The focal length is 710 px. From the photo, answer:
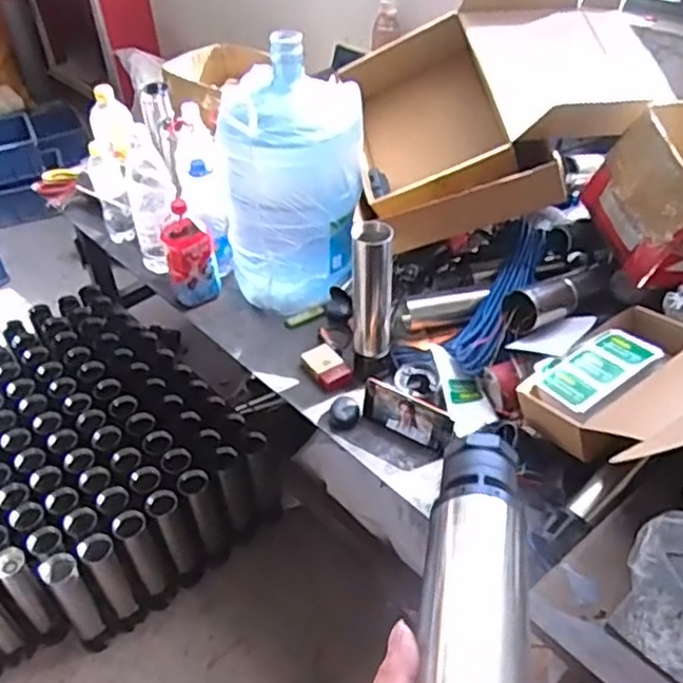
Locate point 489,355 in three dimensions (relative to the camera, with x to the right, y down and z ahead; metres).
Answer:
(0.254, 0.024, 1.216)

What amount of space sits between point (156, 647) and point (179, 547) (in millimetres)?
222

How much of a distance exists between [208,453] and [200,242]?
50.3 cm

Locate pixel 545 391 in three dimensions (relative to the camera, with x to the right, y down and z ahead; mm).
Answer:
(312, 77, 1083)

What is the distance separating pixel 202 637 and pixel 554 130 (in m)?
1.283

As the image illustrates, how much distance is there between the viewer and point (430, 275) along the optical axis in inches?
53.50

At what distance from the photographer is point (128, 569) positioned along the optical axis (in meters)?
1.511

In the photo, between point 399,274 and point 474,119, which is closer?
point 399,274

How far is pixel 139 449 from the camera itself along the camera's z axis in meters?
1.608

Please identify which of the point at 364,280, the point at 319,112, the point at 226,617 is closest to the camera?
the point at 364,280

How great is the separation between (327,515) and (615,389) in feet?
2.758

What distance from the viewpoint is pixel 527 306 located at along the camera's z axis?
1.194m

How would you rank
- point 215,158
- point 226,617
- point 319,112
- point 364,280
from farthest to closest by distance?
point 226,617 → point 215,158 → point 319,112 → point 364,280

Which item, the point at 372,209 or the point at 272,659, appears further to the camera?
the point at 272,659

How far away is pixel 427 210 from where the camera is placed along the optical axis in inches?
50.50

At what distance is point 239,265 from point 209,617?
31.83 inches

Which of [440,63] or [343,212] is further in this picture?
[440,63]

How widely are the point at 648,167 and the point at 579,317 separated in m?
0.270

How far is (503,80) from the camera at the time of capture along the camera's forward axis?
53.71 inches

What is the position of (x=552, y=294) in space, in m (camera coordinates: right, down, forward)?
(0.372, -0.083, 1.248)

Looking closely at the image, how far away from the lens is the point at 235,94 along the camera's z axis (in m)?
1.396

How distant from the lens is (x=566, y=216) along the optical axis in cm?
142.6

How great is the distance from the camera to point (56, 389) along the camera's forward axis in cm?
176.0
